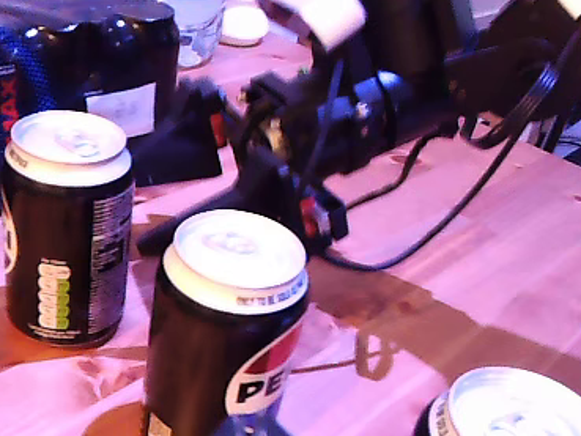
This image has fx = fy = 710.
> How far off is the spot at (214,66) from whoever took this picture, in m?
0.789 meters
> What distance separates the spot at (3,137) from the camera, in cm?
44.6 centimeters
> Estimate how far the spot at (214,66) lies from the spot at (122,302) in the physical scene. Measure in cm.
45.2 centimeters
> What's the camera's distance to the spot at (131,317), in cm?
40.9 centimeters
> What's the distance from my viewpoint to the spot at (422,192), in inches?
24.6 inches
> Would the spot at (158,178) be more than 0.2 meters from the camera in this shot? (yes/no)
yes
